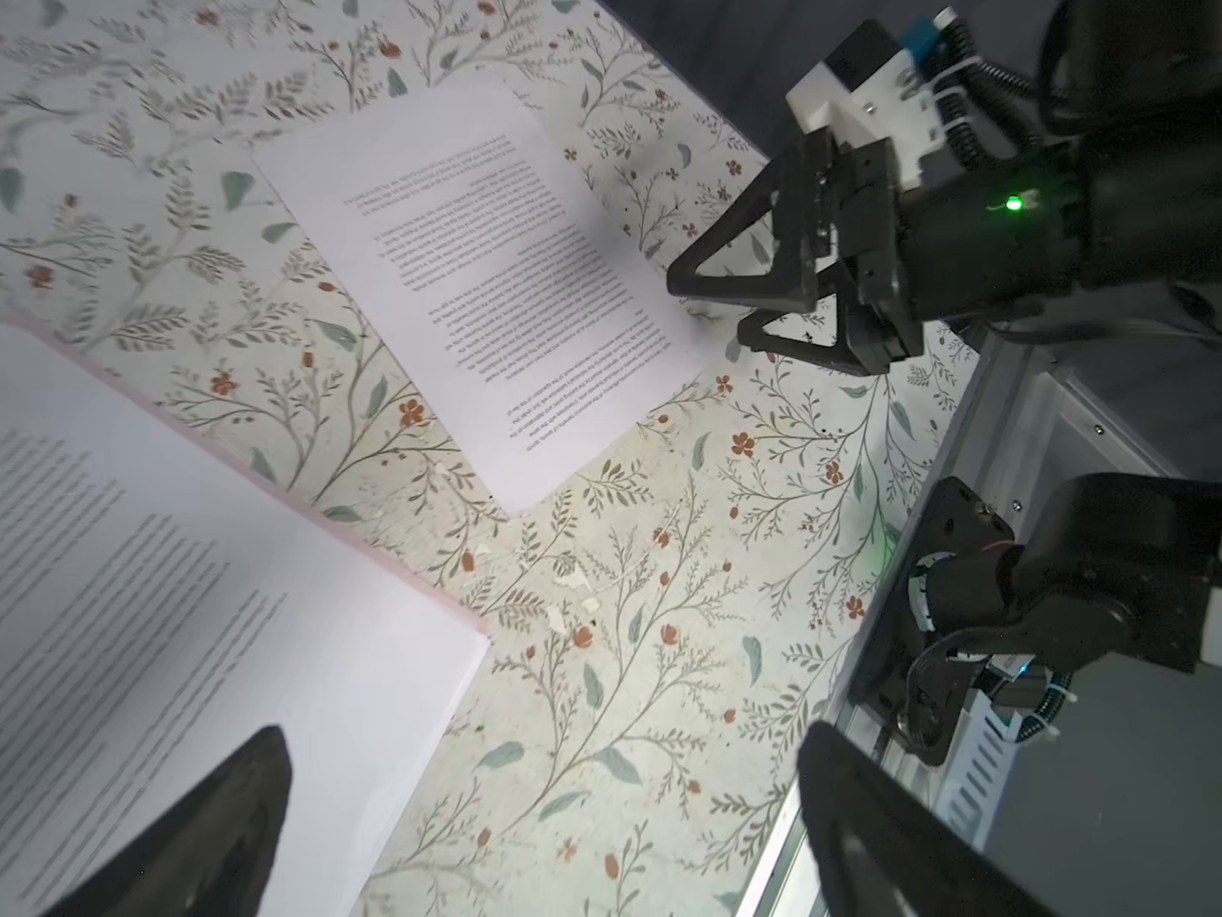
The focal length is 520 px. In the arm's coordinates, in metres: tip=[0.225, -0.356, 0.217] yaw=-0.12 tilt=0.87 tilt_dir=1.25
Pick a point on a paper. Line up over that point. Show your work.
Paper: at (519, 307)
Going straight down, the gripper lands at: (449, 706)
Error right in the image: about 0.033 m
Error up in the image: about 0.242 m
Image right, in the arm's axes = (cos(yaw), sin(yaw)) = (cos(-0.12), sin(-0.12)) = (0.993, -0.120)
Image up, in the arm's axes = (-sin(yaw), cos(yaw)) = (0.120, 0.993)
Move = error right * image right + error up * image up = 0.033 * (0.993, -0.120) + 0.242 * (0.120, 0.993) = (0.062, 0.236) m
Goal = tip + move = (0.225, -0.356) + (0.062, 0.236) = (0.287, -0.120) m
Length of the move = sqrt(0.062^2 + 0.236^2) = 0.244 m
Lined up already (within 0.02 m)? 0.244 >= 0.02, so no
